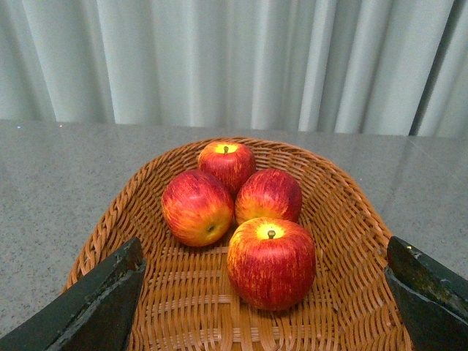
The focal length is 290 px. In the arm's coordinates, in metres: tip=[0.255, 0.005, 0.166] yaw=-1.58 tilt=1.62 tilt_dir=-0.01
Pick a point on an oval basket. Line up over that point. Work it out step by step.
Oval basket: pixel (351, 219)
Where the gripper would land: below the image
Gap right in the image ≈ 0.105 m
Gap up in the image ≈ 0.147 m
Image right, in the arm's axes = (cos(yaw), sin(yaw)) = (cos(-1.58), sin(-1.58)) = (-0.009, -1.000)
Image up, in the arm's axes = (-sin(yaw), cos(yaw)) = (1.000, -0.009)
Move = gap right × image right + gap up × image up = 0.105 × (-0.009, -1.000) + 0.147 × (1.000, -0.009) = (0.146, -0.106) m
New position = tip + move = (0.255, 0.005) + (0.146, -0.106) = (0.401, -0.101) m
Distance to move = √(0.146² + (-0.106)²) = 0.180 m
Lined up to begin with (within 0.02 m)? 0.180 ≥ 0.02, so no
